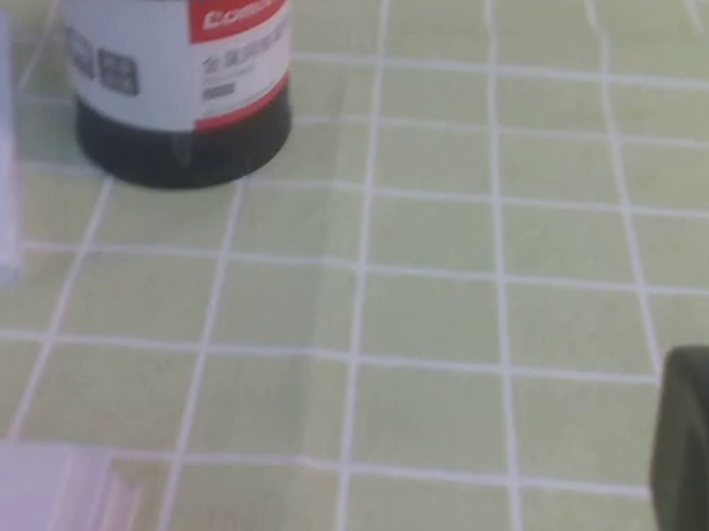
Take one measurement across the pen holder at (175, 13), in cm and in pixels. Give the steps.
Real size ≈ 7.5 cm
Edge pixels: (61, 11), (290, 11)
Apparent size = 290 - 61 = 229 px
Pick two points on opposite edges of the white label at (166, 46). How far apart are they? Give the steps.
Real size ≈ 7.6 cm
Edge pixels: (67, 48), (289, 45)
Apparent size = √((289 - 67)² + (48 - 45)²) = 222 px
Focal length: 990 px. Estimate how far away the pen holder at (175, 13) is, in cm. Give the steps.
Depth = focal length · real size / apparent size = 990 · 7.5 / 229 = 32.4 cm
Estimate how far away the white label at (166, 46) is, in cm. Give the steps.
Depth = focal length · real size / apparent size = 990 · 7.6 / 222 = 33.9 cm
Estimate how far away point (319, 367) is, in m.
0.307
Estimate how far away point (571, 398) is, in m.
0.303
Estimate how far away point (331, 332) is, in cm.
31.7
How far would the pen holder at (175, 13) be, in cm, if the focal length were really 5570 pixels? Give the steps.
Depth = focal length · real size / apparent size = 5570 · 7.5 / 229 = 182.4 cm
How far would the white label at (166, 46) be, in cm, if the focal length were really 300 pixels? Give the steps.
Depth = focal length · real size / apparent size = 300 · 7.6 / 222 = 10.3 cm
